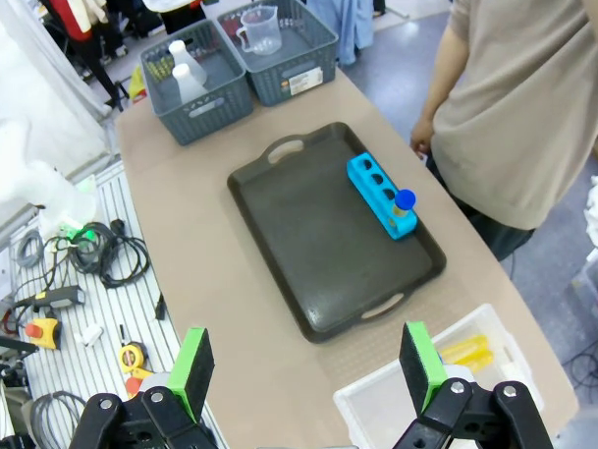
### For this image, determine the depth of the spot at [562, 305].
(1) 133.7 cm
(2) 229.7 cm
1

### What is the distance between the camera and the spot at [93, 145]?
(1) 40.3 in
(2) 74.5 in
2

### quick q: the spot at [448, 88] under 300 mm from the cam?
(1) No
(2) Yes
1

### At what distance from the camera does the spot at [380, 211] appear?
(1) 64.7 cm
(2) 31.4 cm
1

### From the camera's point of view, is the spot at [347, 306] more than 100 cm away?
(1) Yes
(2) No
2

